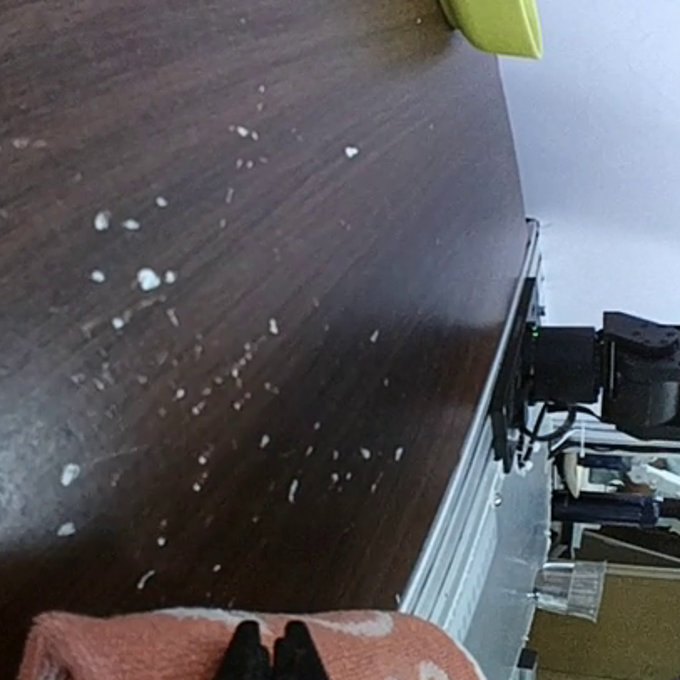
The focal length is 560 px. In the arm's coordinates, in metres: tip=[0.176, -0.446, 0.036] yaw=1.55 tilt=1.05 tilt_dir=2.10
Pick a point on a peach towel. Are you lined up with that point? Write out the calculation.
Peach towel: pixel (126, 675)
Going straight down, the gripper lands at: (156, 607)
Offset right in the image ~ -0.028 m
Offset up in the image ~ 0.003 m
Image right, in the arm's axes = (cos(yaw), sin(yaw)) = (cos(1.55), sin(1.55)) = (0.021, 1.000)
Image up, in the arm's axes = (-sin(yaw), cos(yaw)) = (-1.000, 0.021)
Move = offset right * image right + offset up * image up = -0.028 * (0.021, 1.000) + 0.003 * (-1.000, 0.021) = (-0.004, -0.028) m
New position = tip + move = (0.176, -0.446) + (-0.004, -0.028) = (0.172, -0.474) m
Length of the move = sqrt((-0.004)**2 + (-0.028)**2) = 0.028 m
Lined up (within 0.02 m)? 0.028 >= 0.02, so no
